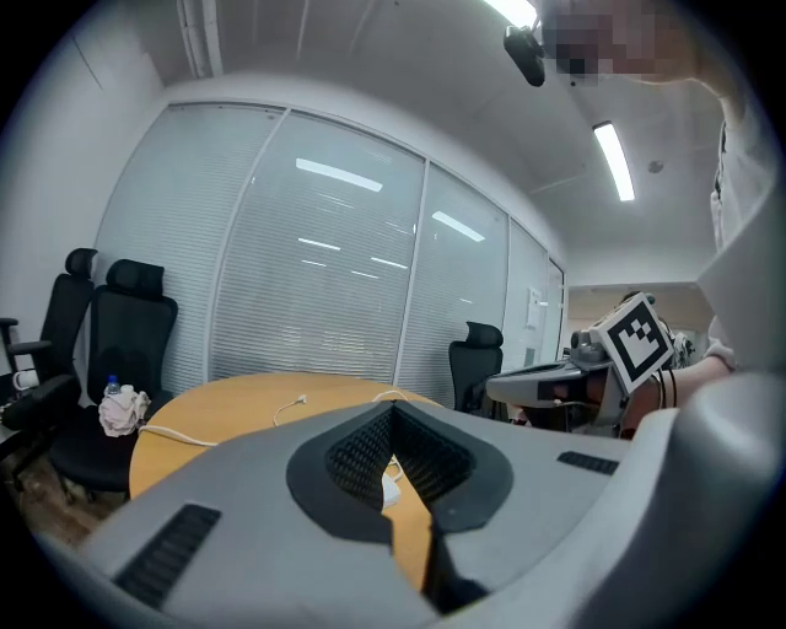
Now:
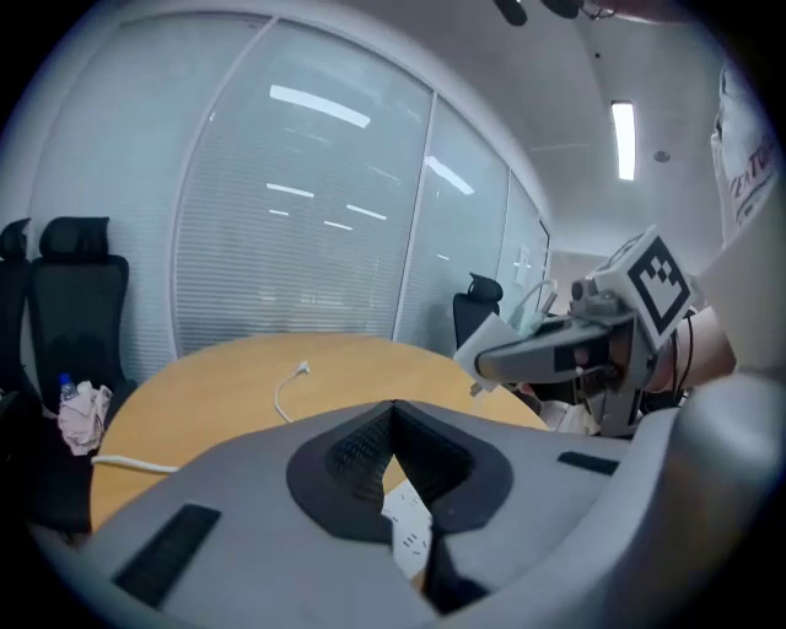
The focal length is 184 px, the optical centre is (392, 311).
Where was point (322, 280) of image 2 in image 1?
[330, 330]
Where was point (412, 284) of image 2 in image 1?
[411, 333]
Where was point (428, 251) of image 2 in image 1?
[426, 302]
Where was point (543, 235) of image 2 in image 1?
[557, 272]
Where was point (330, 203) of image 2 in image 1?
[338, 267]
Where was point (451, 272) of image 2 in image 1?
[453, 319]
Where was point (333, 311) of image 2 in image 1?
[339, 355]
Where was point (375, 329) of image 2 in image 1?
[376, 373]
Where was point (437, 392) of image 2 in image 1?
hidden
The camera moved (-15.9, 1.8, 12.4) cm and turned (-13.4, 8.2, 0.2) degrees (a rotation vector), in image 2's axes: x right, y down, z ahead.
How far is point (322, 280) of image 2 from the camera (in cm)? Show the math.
Match in image 1: (330, 330)
Lens distortion: small
Corrected for the turn = (330, 330) rotated by (13.4, -8.2, -0.2) degrees = (299, 287)
Shift in x = 299 - 322 = -23 px
Pixels from centre = 299 - 392 = -93 px
Depth = (focal length * move right - pixels from centre * move ahead) / shift = (184 * (-15.9) - (-93) * 12.4) / (-23) = (-2925.6 - (-1153.2)) / (-23) = -1772.4 / (-23) = 77.1 cm
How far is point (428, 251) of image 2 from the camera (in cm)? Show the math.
Match in image 1: (426, 302)
Lens distortion: small
Corrected for the turn = (426, 302) rotated by (13.4, -8.2, -0.2) degrees = (400, 258)
Shift in x = 400 - 428 = -28 px
Pixels from centre = 400 - 392 = 8 px
Depth = (focal length * move right - pixels from centre * move ahead) / shift = (184 * (-15.9) - 8 * 12.4) / (-28) = (-2925.6 - 99.2) / (-28) = -3024.8 / (-28) = 108.0 cm
